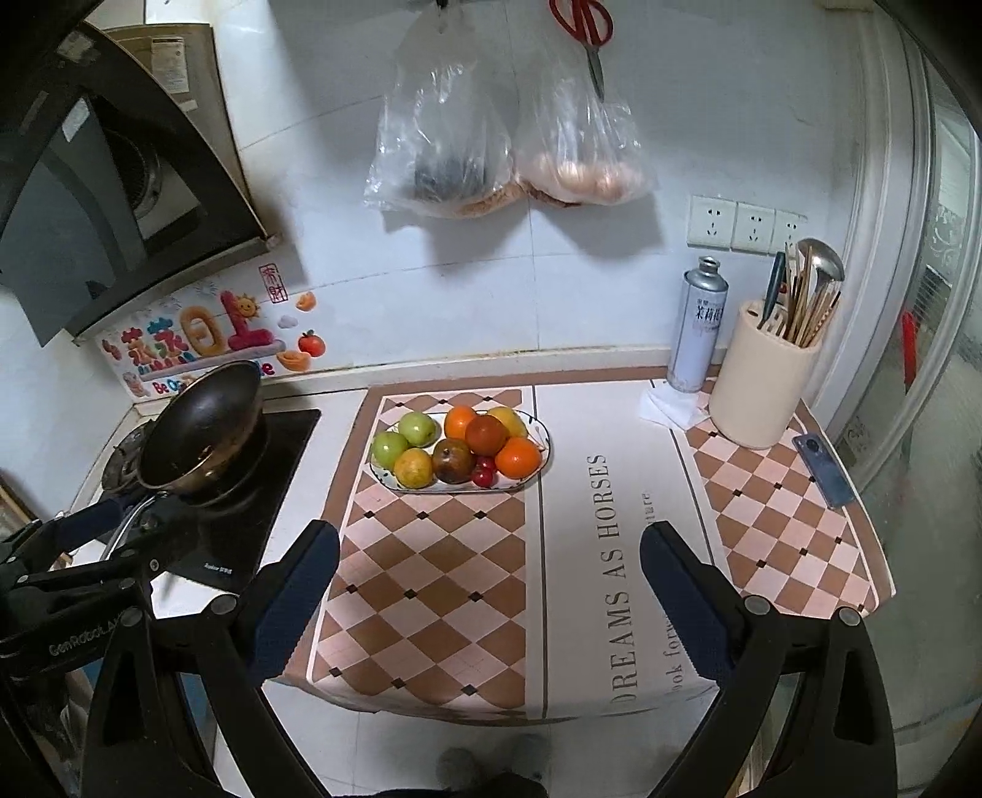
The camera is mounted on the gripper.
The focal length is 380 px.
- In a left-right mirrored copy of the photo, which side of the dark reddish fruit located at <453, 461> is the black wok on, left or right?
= right
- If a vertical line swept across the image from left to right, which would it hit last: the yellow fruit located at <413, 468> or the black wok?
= the yellow fruit
